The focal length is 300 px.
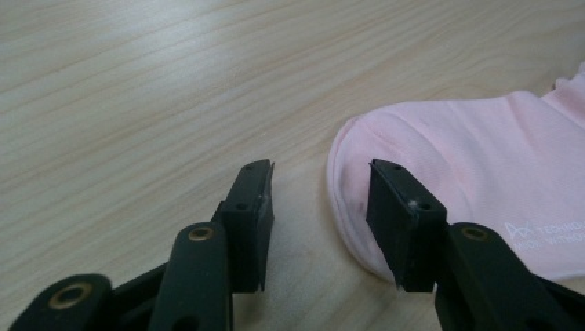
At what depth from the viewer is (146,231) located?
0.104 m

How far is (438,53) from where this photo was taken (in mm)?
165

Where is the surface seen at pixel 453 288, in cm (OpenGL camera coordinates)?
(3.3, -2.5, -6.1)

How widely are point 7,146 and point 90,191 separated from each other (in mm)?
39

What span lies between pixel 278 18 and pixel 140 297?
5.96 inches

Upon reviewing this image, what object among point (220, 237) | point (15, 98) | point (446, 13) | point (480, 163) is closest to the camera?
point (220, 237)

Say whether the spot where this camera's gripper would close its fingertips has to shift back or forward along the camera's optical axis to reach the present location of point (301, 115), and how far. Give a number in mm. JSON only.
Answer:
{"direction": "forward", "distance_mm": 22}

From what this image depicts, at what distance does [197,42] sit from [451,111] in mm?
123

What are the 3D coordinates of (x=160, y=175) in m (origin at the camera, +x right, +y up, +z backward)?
(-0.050, -0.004, -0.114)

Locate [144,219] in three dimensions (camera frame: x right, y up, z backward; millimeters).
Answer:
(-53, -19, -106)

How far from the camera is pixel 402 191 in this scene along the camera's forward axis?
2.95 inches

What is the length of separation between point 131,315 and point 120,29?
0.142 m

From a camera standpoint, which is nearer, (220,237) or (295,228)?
(220,237)

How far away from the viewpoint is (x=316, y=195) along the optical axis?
0.115m

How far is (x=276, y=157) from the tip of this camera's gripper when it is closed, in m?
0.022

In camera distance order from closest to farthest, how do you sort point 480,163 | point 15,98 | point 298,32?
point 480,163
point 15,98
point 298,32

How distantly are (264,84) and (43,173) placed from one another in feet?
0.309

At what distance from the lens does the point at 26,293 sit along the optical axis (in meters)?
0.091

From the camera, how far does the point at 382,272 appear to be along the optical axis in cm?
10.3

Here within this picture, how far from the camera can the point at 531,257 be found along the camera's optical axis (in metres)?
0.092

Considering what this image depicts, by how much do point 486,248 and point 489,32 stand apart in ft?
0.571

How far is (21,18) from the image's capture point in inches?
5.68

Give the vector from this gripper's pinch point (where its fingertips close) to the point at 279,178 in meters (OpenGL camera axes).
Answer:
(-0.015, 0.002, -0.005)

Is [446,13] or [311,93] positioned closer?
[311,93]

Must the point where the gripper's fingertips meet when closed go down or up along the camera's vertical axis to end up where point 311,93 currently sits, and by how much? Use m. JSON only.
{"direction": "up", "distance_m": 0.042}

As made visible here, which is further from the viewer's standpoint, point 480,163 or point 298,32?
point 298,32

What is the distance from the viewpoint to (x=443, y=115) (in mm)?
118
